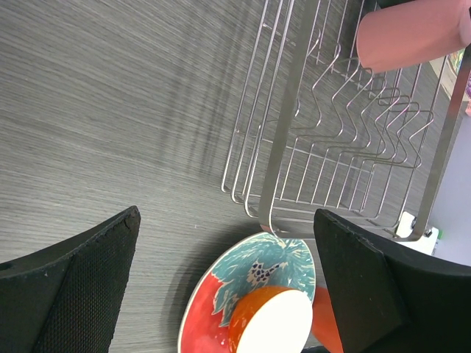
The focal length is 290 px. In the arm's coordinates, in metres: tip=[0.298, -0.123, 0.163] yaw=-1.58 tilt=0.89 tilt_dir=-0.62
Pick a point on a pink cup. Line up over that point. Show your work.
Pink cup: at (421, 31)
Spot straight below the gripper: (138, 173)
Gap right in the image ≈ 0.284 m
Gap up in the image ≈ 0.148 m
Image right, in the arm's axes = (cos(yaw), sin(yaw)) = (cos(-1.58), sin(-1.58)) = (-0.009, -1.000)
Image up, in the arm's axes = (-sin(yaw), cos(yaw)) = (1.000, -0.009)
Move = gap right · image right + gap up · image up = 0.284 · (-0.009, -1.000) + 0.148 · (1.000, -0.009) = (0.145, -0.285) m
Target = tip + move = (0.298, -0.123) + (0.145, -0.285) = (0.443, -0.408) m
Length of the move = √(0.145² + (-0.285)²) = 0.320 m
Lined up to begin with (within 0.02 m)? 0.320 ≥ 0.02, so no
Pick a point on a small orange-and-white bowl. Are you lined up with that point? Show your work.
Small orange-and-white bowl: at (272, 318)
Spot straight below the gripper: (138, 173)
Gap right in the image ≈ 0.117 m
Gap up in the image ≈ -0.163 m
Image right, in the arm's axes = (cos(yaw), sin(yaw)) = (cos(-1.58), sin(-1.58)) = (-0.009, -1.000)
Image up, in the arm's axes = (-sin(yaw), cos(yaw)) = (1.000, -0.009)
Move = gap right · image right + gap up · image up = 0.117 · (-0.009, -1.000) + (-0.163) · (1.000, -0.009) = (-0.164, -0.116) m
Target = tip + move = (0.298, -0.123) + (-0.164, -0.116) = (0.134, -0.239) m
Length of the move = √((-0.164)² + (-0.116)²) = 0.201 m
Lined up (within 0.02 m)? 0.201 ≥ 0.02, so no
